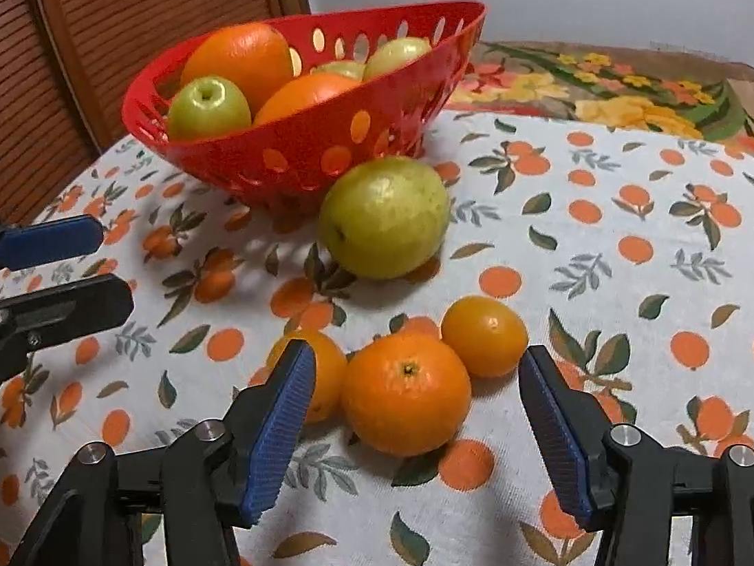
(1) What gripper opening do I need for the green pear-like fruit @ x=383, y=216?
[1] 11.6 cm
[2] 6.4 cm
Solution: 2
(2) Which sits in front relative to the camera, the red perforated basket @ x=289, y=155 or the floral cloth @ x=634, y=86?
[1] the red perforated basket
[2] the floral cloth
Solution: 1
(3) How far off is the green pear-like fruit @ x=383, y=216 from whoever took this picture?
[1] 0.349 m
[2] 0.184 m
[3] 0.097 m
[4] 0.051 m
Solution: 2
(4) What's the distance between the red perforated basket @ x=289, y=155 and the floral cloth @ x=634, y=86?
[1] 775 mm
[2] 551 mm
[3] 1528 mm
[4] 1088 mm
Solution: 4
